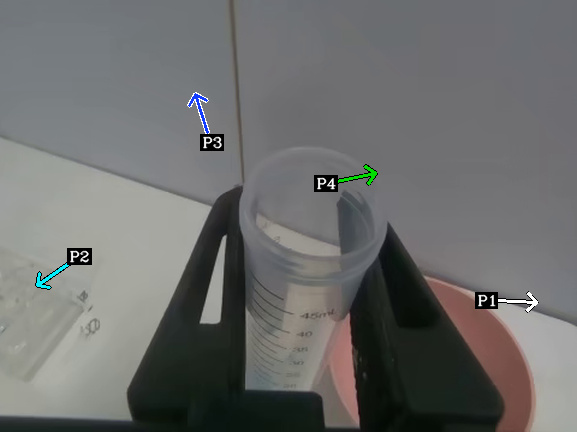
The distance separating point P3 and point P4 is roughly 0.185 meters.
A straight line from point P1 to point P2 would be 0.507 meters long.
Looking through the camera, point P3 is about 0.368 meters away.
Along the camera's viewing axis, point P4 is 0.361 meters out.
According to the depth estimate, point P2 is 0.378 meters from the camera.
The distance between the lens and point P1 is 0.409 meters.
